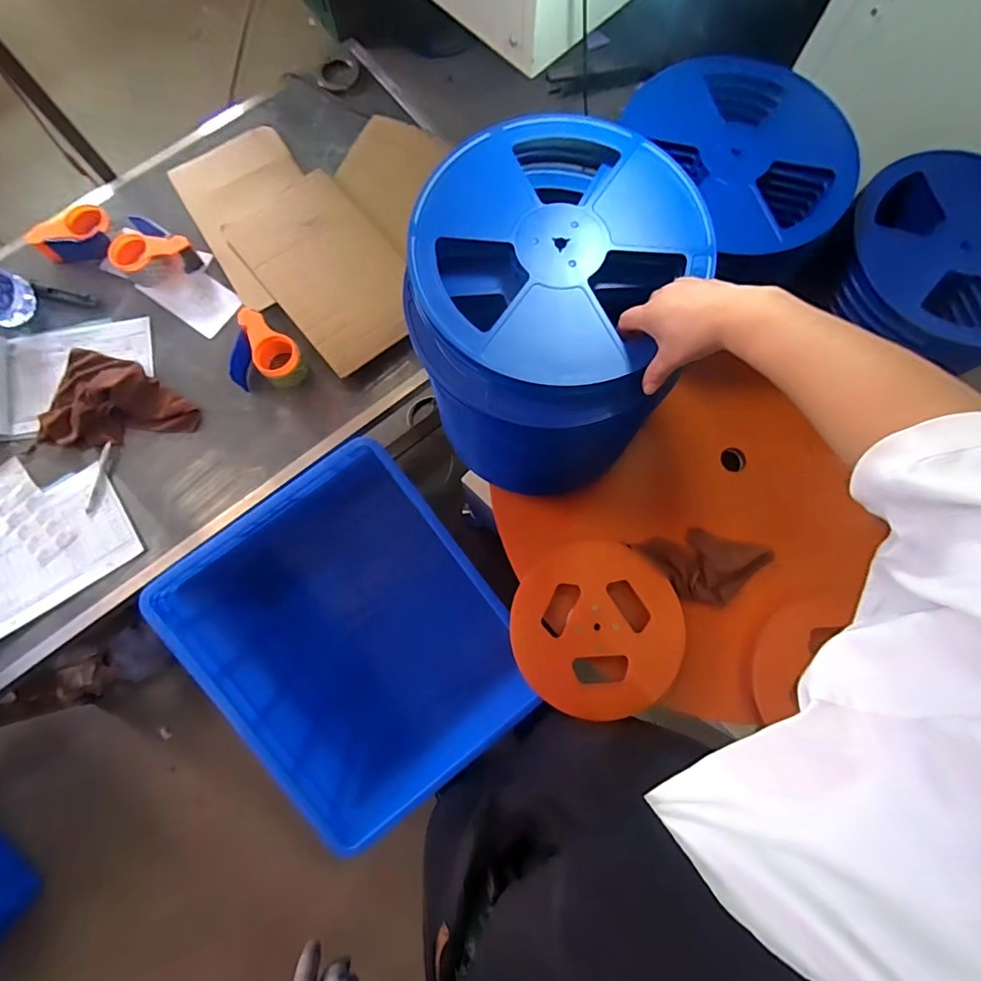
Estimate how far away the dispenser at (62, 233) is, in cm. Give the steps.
Opposite edges: (25, 236), (110, 237)
Actual size across the view ≈ 16.7 cm
Size in pixels = √((110 - 25)² + (237 - 236)²) = 85 px
Focal length ≈ 500 px
Distance = focal length × actual size / size in pixels = 500 × 16.7 / 85 = 98.2 cm
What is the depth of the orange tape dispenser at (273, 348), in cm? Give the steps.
Opposite edges: (246, 307), (246, 391)
Actual size across the view ≈ 16.0 cm
Size in pixels = 391 - 307 = 84 px
Distance = focal length × actual size / size in pixels = 500 × 16.0 / 84 = 95.2 cm
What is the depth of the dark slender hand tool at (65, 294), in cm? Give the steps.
Opposite edges: (32, 289), (100, 305)
Actual size across the view ≈ 14.1 cm
Size in pixels = √((100 - 32)² + (305 - 289)²) = 70 px
Distance = focal length × actual size / size in pixels = 500 × 14.1 / 70 = 100.7 cm
